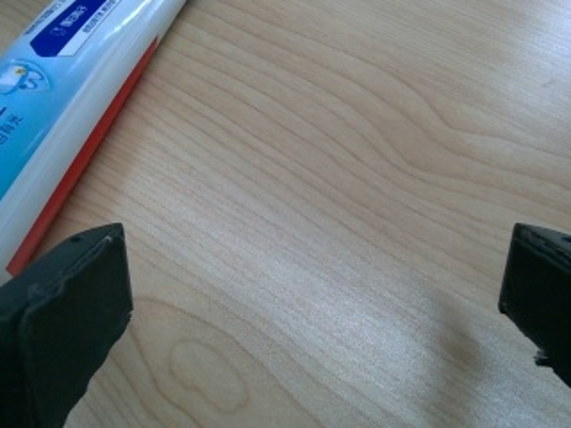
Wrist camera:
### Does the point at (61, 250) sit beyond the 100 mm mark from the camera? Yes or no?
No.

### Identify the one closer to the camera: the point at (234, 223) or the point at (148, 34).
The point at (234, 223).

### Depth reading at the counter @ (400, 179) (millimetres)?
137 mm.

